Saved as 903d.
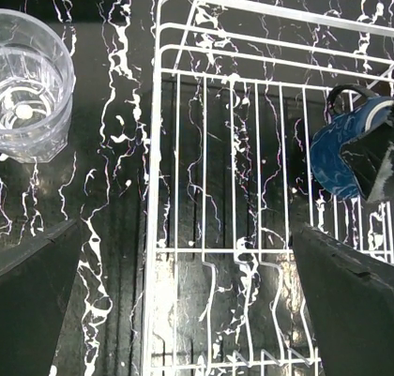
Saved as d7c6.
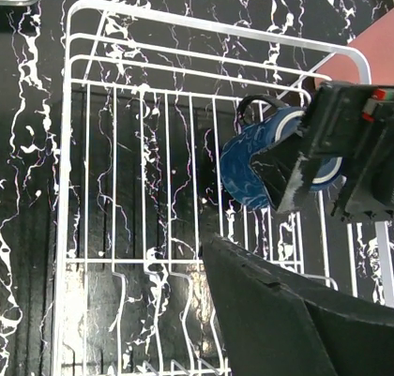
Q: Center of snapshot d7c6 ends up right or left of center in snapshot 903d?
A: right
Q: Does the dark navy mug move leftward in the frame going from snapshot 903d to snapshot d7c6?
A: yes
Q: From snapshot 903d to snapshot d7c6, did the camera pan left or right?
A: right
